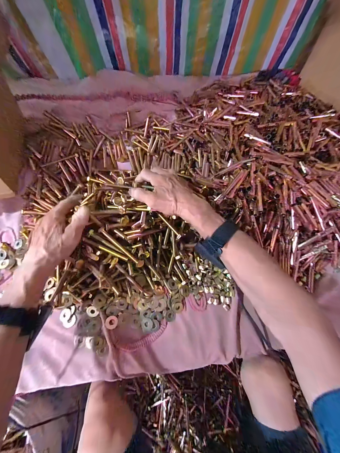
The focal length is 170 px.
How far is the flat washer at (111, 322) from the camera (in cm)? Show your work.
Edges: (111, 315), (111, 329)
Physical span ~ 3.0 cm
Span in pixels = 329 - 315 = 14 px
Distance = focal length * physical span / span in pixels = 170 * 3.0 / 14 = 36.4 cm
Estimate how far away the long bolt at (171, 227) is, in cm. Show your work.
Edges: (159, 213), (180, 238)
Physical span ~ 6.9 cm
Span in pixels = sqrt((180 - 159)**2 + (238 - 213)**2) = 33 px
Distance = focal length * physical span / span in pixels = 170 * 6.9 / 33 = 35.5 cm
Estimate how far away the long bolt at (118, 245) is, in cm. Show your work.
Edges: (100, 230), (142, 266)
Physical span ~ 11.5 cm
Span in pixels = sqrt((142 - 100)**2 + (266 - 230)**2) = 55 px
Distance = focal length * physical span / span in pixels = 170 * 11.5 / 55 = 35.5 cm
